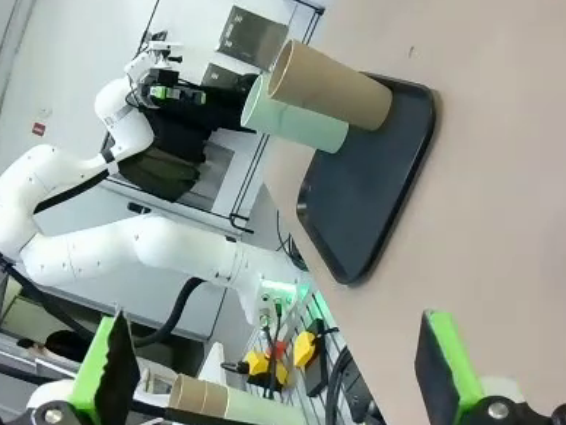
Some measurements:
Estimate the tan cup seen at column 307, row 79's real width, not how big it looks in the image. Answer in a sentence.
For the tan cup seen at column 307, row 79, the width is 6.9 centimeters.
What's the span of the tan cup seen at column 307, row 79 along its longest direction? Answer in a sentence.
In real life, the tan cup seen at column 307, row 79 is about 16.8 centimeters long.
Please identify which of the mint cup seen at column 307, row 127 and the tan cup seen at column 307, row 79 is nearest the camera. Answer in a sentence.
Of the mint cup seen at column 307, row 127 and the tan cup seen at column 307, row 79, the shallower in depth is the tan cup.
